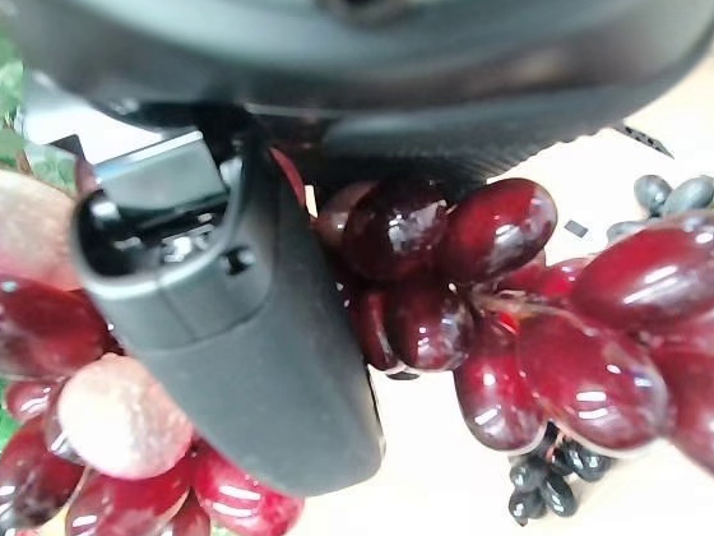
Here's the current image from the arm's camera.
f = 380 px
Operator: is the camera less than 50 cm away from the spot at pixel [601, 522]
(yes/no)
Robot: yes
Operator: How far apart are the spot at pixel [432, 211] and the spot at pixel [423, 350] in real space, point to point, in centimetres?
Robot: approximately 2.9 cm
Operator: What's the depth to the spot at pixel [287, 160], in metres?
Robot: approximately 0.074 m
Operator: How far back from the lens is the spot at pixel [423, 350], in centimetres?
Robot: approximately 8.1 cm
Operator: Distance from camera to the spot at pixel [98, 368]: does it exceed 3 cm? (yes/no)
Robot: yes
